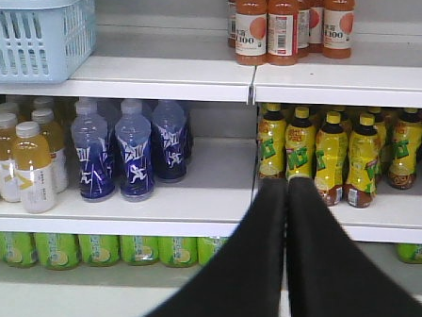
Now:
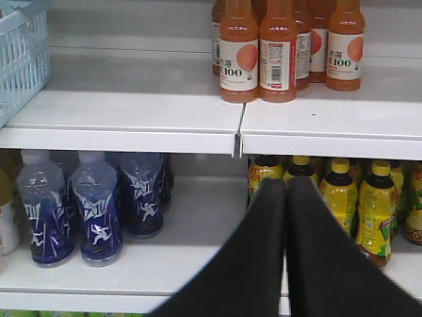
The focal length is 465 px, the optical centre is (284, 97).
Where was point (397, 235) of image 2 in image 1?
[382, 181]
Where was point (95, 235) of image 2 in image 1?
[133, 175]
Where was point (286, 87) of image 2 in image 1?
[290, 53]
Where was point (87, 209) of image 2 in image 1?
[127, 153]
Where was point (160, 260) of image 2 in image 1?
[185, 198]
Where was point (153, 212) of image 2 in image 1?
[178, 161]
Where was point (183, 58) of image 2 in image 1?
[202, 35]
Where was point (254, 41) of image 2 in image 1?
[264, 15]
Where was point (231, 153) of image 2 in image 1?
[246, 101]
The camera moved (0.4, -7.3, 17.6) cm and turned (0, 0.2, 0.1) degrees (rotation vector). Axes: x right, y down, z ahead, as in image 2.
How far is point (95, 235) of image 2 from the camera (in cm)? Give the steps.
Match in image 1: (133, 175)
Lens distortion: small
With the camera's turn undone = (133, 175) rotated by (0, -0.2, -0.1) degrees = (131, 175)
Disparity in y = 175 - 235 = -60 px
Pixels from centre = 175 - 97 = 78 px
Depth = (focal length * move down - pixels from centre * move ahead) / disparity = (465 * (-7.3) - 78 * 17.6) / (-60) = (-3394.5 - 1372.8) / (-60) = -4767.3 / (-60) = 79.5 cm
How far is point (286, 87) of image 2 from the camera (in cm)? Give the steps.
Match in image 1: (290, 53)
Lens distortion: small
With the camera's turn undone = (290, 53) rotated by (0, -0.2, -0.1) degrees = (288, 53)
Disparity in y = 53 - 87 = -34 px
Pixels from centre = 53 - 97 = -44 px
Depth = (focal length * move down - pixels from centre * move ahead) / disparity = (465 * (-7.3) - (-44) * 17.6) / (-34) = (-3394.5 - (-774.4)) / (-34) = -2620.1 / (-34) = 77.1 cm
